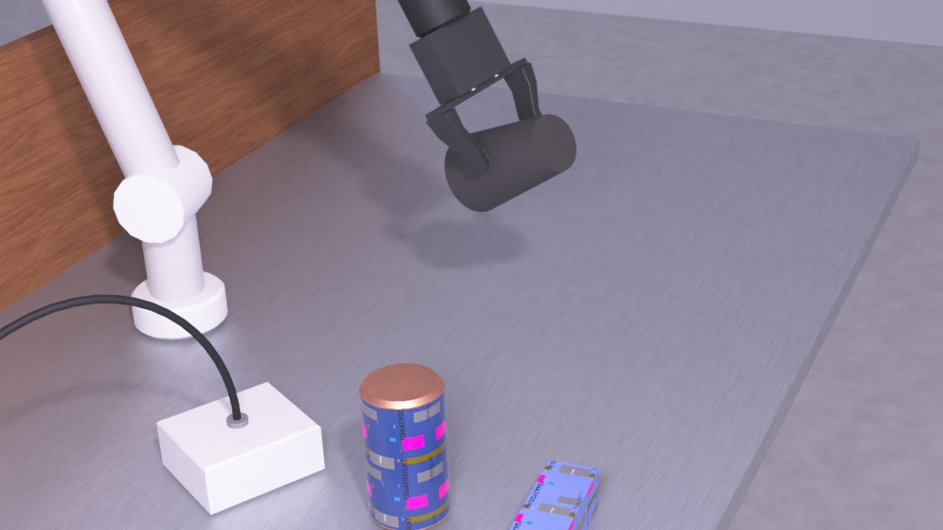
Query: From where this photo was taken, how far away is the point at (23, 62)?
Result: approx. 1.49 meters
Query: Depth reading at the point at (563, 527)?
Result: approx. 1.09 meters
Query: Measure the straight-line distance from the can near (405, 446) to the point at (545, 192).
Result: approx. 0.69 meters
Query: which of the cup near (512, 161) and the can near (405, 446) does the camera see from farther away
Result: the cup
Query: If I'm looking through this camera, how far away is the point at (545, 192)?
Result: approx. 1.75 meters
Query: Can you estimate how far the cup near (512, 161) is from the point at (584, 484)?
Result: approx. 0.32 meters
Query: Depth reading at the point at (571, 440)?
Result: approx. 1.26 meters
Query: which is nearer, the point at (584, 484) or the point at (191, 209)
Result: the point at (584, 484)
